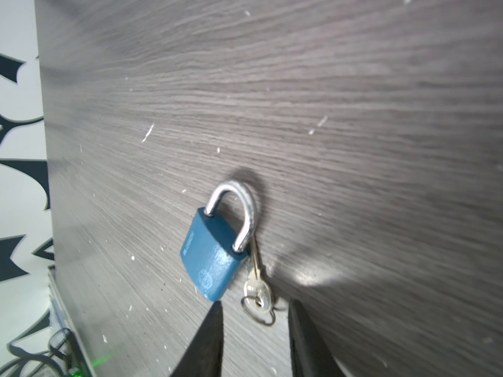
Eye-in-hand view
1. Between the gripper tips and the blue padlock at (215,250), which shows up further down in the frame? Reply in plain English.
The gripper tips are further down in the frame.
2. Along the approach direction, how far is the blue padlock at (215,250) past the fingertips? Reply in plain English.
Projected onto the approach axis, the distance from the fingertips to the blue padlock at (215,250) comes to 2.3 centimeters.
